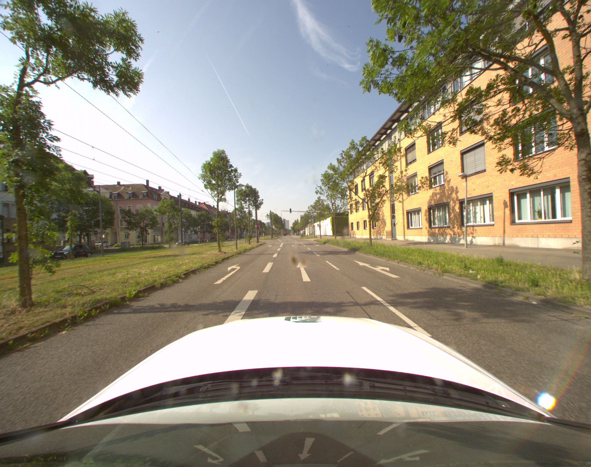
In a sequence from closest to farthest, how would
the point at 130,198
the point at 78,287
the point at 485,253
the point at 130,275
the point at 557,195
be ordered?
1. the point at 78,287
2. the point at 130,275
3. the point at 485,253
4. the point at 557,195
5. the point at 130,198

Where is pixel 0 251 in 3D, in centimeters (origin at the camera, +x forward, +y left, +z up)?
(2008, 2712, -173)

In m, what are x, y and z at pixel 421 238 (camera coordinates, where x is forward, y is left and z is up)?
(21.73, -11.96, -0.60)

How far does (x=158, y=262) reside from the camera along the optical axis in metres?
12.0

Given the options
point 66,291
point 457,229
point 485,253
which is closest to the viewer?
point 66,291

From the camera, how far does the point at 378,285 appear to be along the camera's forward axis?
6054 millimetres

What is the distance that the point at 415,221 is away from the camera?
23359 millimetres

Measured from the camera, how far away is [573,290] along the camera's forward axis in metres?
4.33

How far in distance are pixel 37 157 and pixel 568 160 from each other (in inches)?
736

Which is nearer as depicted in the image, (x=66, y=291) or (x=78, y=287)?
(x=66, y=291)

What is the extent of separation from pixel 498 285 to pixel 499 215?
11.4 metres

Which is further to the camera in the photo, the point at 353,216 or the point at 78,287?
the point at 353,216

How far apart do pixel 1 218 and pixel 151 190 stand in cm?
4859

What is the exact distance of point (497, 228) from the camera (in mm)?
13820

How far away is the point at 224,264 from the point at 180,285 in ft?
14.5

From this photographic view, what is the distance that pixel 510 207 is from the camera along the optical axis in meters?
12.9

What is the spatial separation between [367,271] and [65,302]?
8.21 m

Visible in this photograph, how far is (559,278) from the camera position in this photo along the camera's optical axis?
5.12 m

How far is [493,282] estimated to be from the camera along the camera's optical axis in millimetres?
5615

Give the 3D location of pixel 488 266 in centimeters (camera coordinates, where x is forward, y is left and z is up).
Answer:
(689, -588, -106)

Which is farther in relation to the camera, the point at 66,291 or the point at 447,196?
the point at 447,196

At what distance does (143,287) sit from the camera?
594 centimetres

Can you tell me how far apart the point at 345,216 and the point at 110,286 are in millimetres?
61690
